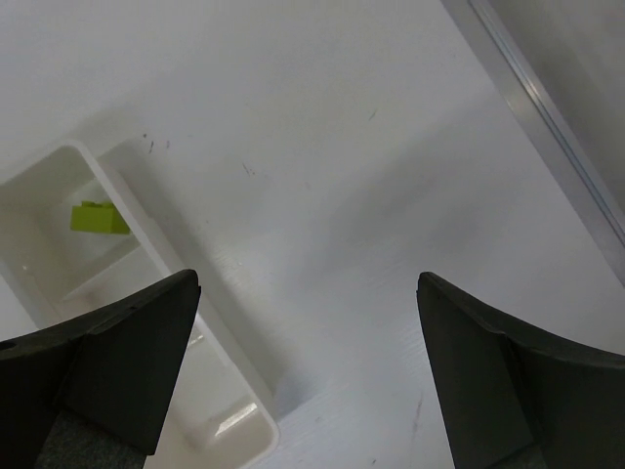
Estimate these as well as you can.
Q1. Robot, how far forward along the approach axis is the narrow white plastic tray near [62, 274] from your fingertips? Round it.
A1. 9 centimeters along the approach axis.

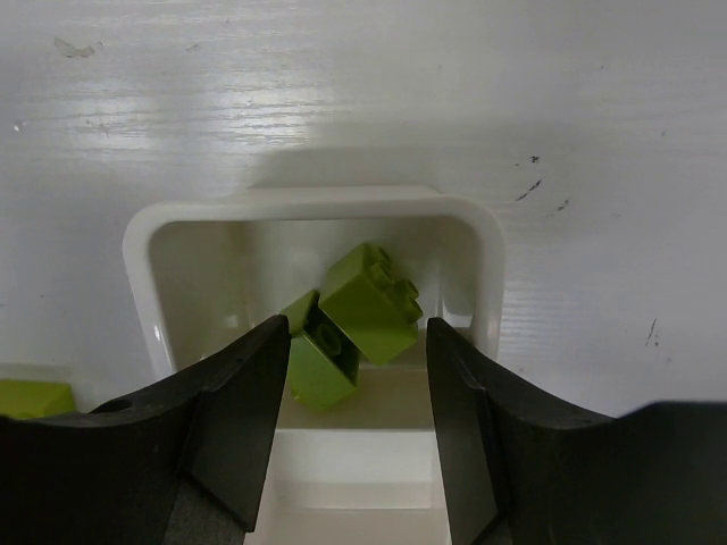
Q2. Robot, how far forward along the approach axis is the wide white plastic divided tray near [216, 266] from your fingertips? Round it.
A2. 2 centimeters along the approach axis.

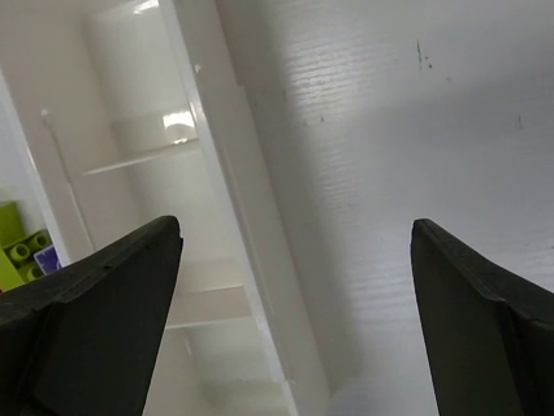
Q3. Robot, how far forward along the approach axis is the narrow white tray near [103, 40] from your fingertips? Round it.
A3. 15 centimeters along the approach axis.

